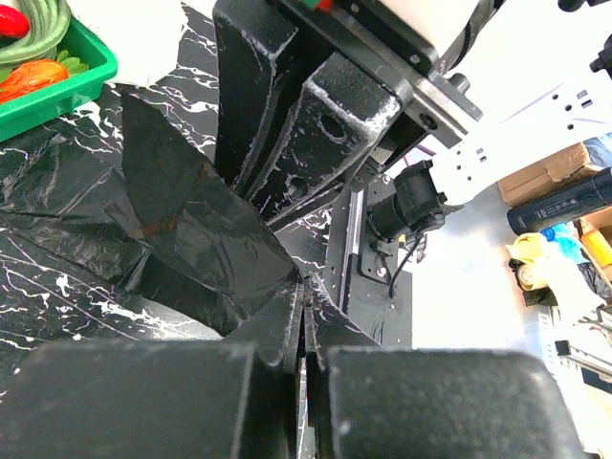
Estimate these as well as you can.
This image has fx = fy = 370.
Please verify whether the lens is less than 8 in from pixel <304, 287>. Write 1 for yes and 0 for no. 1
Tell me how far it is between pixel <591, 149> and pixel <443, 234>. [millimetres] 345 mm
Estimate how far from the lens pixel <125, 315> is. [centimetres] 37.7 cm
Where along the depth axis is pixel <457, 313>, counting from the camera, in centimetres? 63.1 cm
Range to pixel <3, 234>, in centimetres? 34.9 cm
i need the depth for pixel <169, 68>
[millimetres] 495 mm
